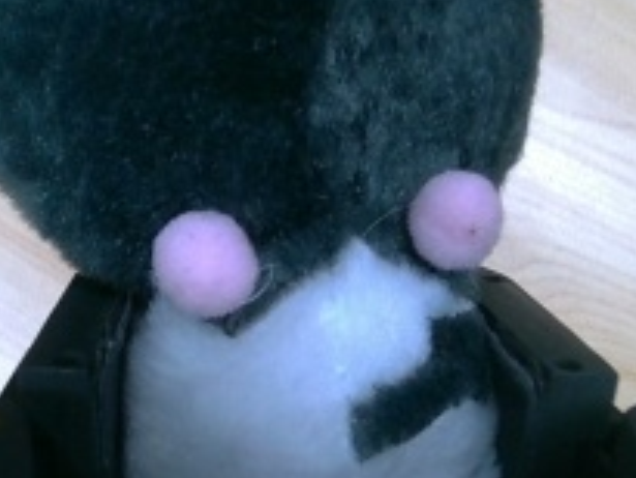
**Question:** Find which of the spot at pixel <581, 290> and the spot at pixel <54, 97> lies farther from the camera.
**Answer:** The spot at pixel <581, 290>

**Question:** Find which of the spot at pixel <622, 79> and the plush toy at <259, 147> lies farther from the camera.
**Answer:** The spot at pixel <622, 79>

**Question:** Taking depth into account, what's the distance between the plush toy at <259, 147> and the spot at pixel <581, 290>?
**Answer:** 0.265 m

**Question:** Distance of the spot at pixel <308, 315> from the lens?
**Answer:** 0.069 m

**Question:** The spot at pixel <82, 122>: more than 0.03 m from the lens or not?
**Answer:** Yes

